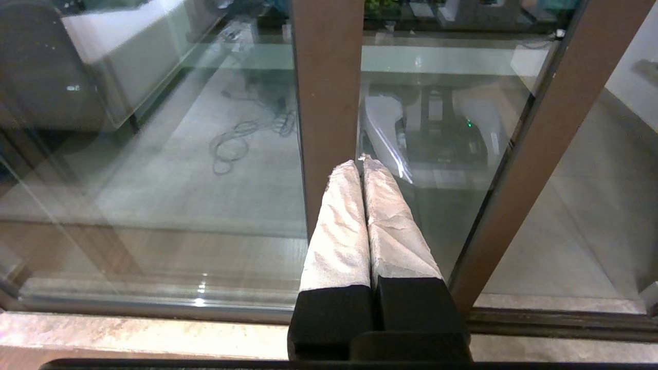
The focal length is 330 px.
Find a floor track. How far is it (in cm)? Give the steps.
Location: (540, 321)
Opposite edges: (562, 337), (563, 311)
Apparent span = √((563 − 562)² + (337 − 311)²) = 26 px
True span ≈ 8.6 cm
Depth = focal length × true span ÷ apparent span = 330 × 8.6 ÷ 26 = 109.2 cm
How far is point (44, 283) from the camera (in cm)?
89.5
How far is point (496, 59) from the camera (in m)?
0.44
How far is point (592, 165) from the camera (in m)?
0.59
